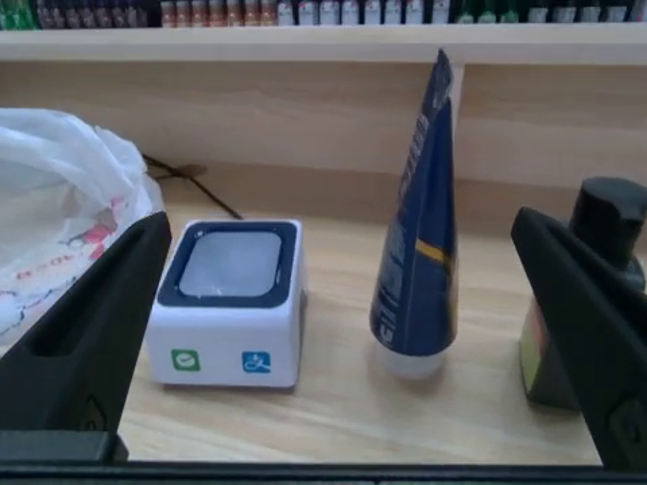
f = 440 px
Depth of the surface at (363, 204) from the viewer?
51.0 cm, roughly.

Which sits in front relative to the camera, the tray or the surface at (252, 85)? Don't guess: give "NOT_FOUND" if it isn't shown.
NOT_FOUND

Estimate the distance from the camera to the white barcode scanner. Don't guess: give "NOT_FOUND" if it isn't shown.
27.7 cm.

